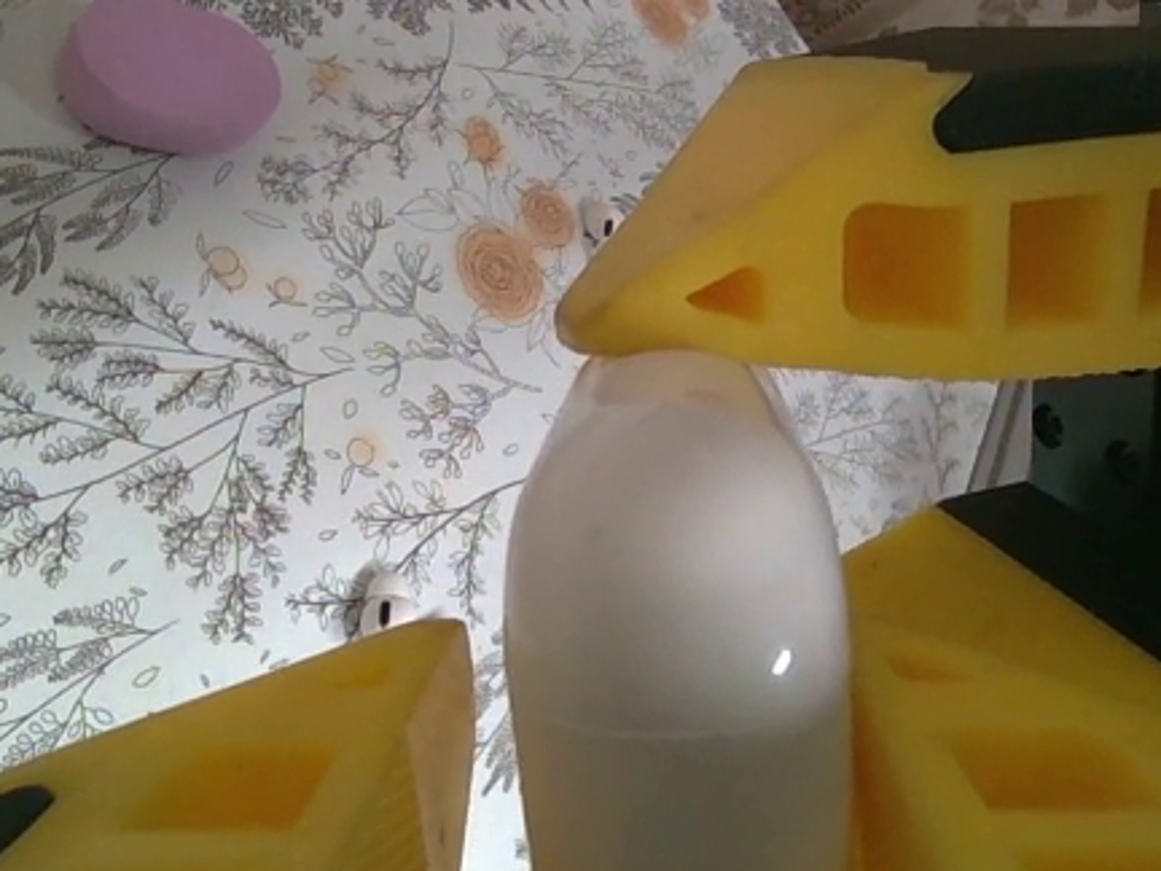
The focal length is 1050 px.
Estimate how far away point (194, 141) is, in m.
0.302
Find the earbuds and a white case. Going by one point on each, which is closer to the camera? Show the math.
Earbuds: pixel (382, 590), depth: about 30.2 cm
White case: pixel (678, 630), depth: about 6.3 cm
Depths: 6.3 < 30.2
Closer to the camera: white case
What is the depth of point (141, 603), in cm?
25.4
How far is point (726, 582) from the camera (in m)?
0.065
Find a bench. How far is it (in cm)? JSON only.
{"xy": [100, 415], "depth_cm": 26.6}
